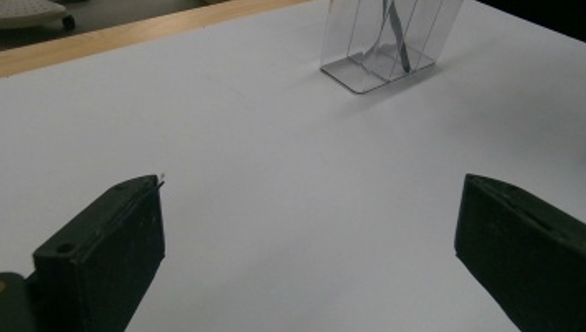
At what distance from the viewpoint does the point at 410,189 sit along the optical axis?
0.262 metres

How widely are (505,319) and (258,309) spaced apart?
135 millimetres

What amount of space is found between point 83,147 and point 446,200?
26.6cm

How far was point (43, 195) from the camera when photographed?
0.730ft

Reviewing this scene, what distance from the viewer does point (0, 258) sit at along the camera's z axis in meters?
0.190

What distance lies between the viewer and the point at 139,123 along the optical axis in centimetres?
28.2

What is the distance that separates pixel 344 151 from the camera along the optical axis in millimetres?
284

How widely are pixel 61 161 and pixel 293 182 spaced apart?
165 mm

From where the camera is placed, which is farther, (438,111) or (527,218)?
(438,111)

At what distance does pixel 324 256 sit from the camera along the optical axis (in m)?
0.215

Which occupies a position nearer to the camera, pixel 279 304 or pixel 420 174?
pixel 279 304

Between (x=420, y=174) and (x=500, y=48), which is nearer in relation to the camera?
(x=420, y=174)

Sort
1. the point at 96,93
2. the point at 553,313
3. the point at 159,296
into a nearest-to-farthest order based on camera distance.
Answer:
the point at 553,313 → the point at 159,296 → the point at 96,93

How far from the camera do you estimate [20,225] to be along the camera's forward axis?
20.6 cm

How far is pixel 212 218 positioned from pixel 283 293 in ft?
0.215

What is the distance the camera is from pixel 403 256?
221 mm

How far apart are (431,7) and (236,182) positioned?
233 millimetres

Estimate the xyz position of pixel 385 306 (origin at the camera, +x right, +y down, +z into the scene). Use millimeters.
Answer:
(50, 77, 197)

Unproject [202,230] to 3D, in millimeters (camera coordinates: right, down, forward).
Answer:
(-56, 40, 218)

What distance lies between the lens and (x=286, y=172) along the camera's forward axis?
261 millimetres

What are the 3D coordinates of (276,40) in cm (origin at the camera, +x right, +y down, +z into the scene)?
(-1.9, -14.0, 40.2)

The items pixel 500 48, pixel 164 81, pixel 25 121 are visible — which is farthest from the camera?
pixel 500 48
